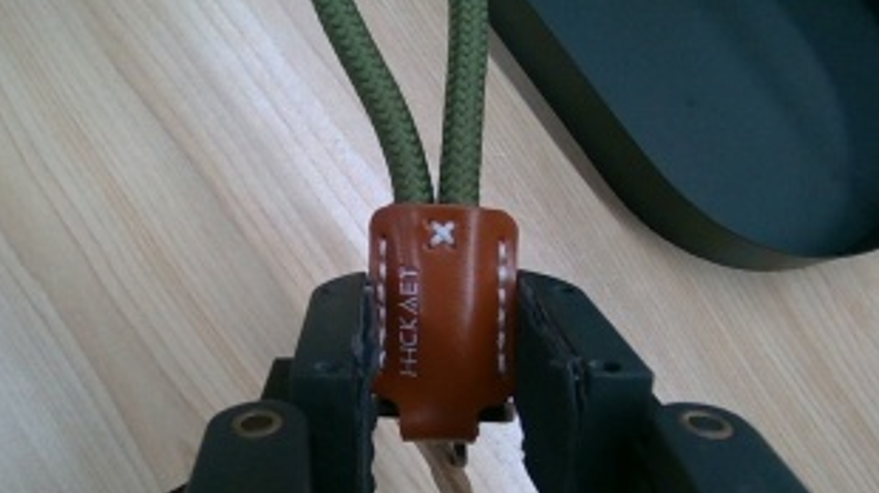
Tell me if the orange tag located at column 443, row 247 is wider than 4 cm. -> No.
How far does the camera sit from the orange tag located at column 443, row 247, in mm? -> 92
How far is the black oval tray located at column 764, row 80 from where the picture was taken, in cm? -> 25.2
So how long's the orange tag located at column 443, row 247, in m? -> 0.035
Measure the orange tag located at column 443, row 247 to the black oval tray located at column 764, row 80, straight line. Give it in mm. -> 231
